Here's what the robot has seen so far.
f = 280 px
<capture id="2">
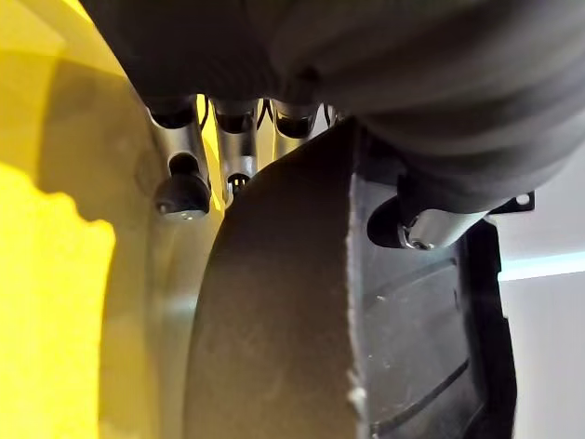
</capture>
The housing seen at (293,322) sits 6.4 centimetres from the camera.
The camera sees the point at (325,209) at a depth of 6.8 centimetres.
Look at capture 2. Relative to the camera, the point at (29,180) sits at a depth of 8.2 centimetres.
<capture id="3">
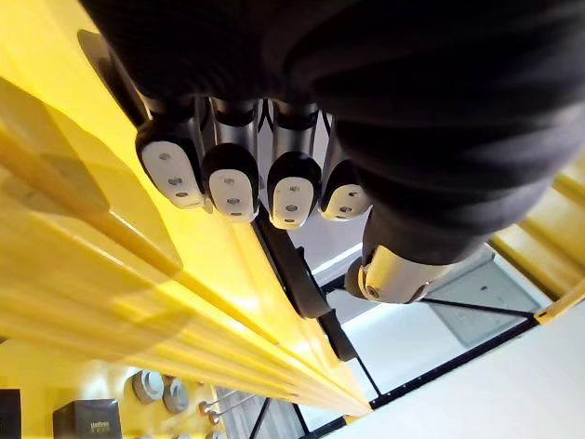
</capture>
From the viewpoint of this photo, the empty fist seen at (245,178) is 10.5 centimetres away.
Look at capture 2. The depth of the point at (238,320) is 7.3 centimetres.
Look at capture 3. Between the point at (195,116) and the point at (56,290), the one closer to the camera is the point at (56,290).
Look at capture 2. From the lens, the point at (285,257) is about 7.0 centimetres away.
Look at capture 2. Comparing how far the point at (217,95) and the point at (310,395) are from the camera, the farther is the point at (217,95).
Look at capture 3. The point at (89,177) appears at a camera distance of 7.4 centimetres.
